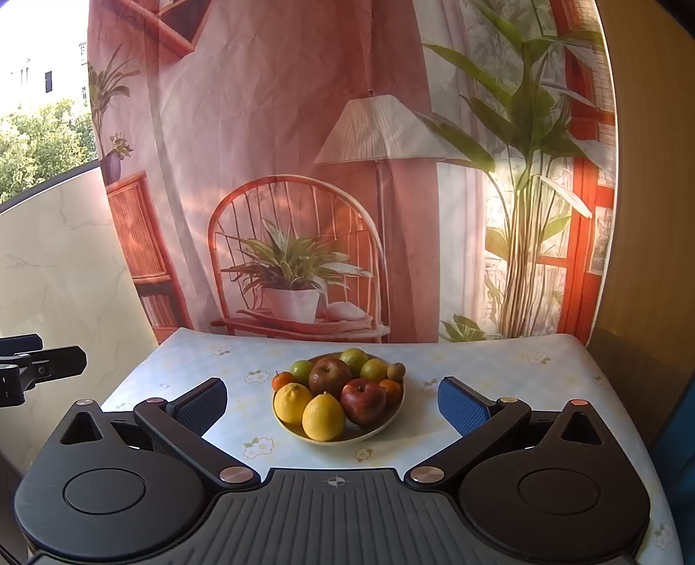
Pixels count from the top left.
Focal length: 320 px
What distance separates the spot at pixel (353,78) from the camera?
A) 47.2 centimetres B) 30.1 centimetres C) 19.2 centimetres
A) 47.2 centimetres
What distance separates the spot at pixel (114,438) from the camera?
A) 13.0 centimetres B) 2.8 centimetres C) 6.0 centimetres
C) 6.0 centimetres
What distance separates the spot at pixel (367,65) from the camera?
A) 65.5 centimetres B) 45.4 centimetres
B) 45.4 centimetres
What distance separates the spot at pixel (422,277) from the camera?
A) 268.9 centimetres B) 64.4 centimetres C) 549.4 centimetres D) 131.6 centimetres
B) 64.4 centimetres
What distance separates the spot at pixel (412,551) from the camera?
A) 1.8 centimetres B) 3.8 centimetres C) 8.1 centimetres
B) 3.8 centimetres
